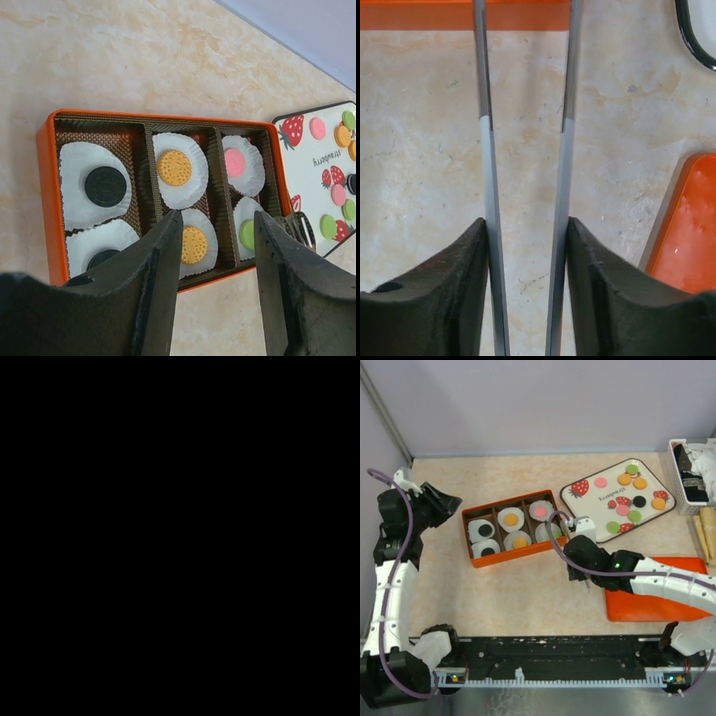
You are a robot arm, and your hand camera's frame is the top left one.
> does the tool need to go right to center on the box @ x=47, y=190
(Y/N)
N
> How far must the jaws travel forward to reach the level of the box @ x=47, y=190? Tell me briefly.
For the fingertips to be even with the box @ x=47, y=190, the arm must advance 10.9 cm.
